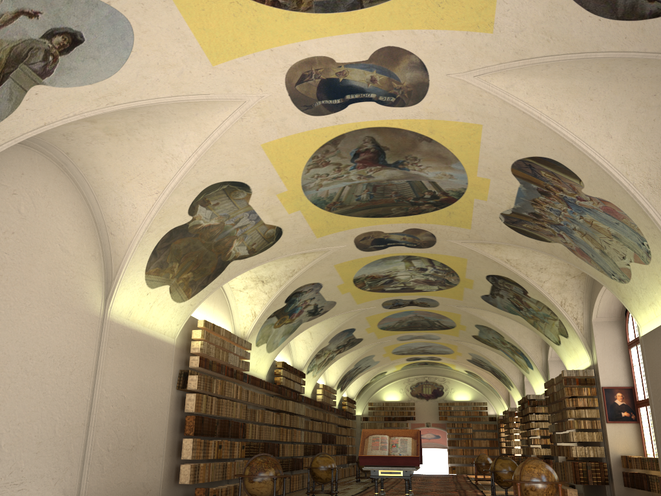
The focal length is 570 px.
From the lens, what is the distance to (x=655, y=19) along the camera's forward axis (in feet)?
22.1

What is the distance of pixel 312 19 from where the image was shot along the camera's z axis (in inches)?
328

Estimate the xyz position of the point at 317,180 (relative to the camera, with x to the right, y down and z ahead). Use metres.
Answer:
(-0.30, -1.80, 13.06)

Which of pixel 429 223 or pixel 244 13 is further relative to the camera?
pixel 429 223

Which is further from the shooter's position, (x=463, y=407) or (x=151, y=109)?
(x=463, y=407)

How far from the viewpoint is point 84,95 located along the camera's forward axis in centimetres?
838

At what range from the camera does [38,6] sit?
6973 millimetres

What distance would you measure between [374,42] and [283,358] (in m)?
18.2

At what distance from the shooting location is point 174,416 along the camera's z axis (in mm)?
14637

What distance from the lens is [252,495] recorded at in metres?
12.5

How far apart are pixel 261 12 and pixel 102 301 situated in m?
6.75

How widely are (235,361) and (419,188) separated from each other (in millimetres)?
7890

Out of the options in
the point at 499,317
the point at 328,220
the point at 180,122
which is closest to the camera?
the point at 180,122

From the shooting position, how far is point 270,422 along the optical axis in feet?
67.1

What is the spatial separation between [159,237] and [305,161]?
11.5 feet

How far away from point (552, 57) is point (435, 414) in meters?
36.5

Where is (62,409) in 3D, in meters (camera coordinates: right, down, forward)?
(-4.85, 2.71, 10.36)

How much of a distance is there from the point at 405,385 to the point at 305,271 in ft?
87.8

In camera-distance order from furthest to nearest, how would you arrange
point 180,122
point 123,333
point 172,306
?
point 172,306 → point 123,333 → point 180,122

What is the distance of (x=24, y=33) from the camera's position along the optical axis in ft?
23.5

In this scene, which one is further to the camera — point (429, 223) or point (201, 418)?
point (429, 223)

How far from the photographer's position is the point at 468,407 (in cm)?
4046

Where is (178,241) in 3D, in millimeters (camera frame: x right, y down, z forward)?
(-3378, -405, 12717)
